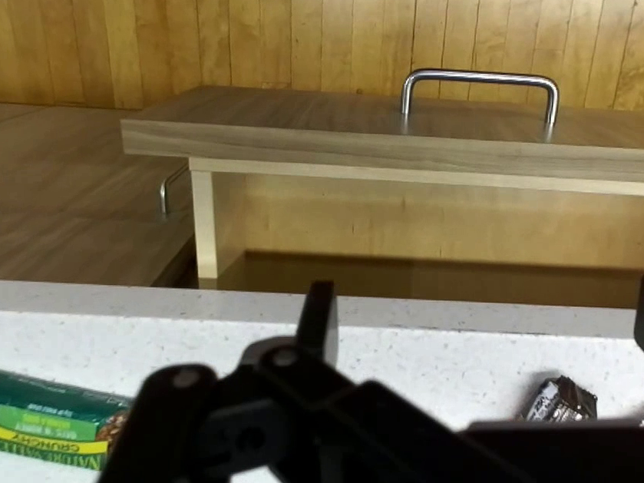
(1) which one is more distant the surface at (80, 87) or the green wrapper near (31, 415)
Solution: The surface at (80, 87)
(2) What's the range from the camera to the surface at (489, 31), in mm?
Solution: 1030 mm
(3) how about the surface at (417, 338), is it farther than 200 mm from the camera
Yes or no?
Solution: Yes
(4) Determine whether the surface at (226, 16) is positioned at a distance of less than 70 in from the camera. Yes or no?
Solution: Yes
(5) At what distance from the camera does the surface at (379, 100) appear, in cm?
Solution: 42.7 cm
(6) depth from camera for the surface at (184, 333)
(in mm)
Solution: 324 mm
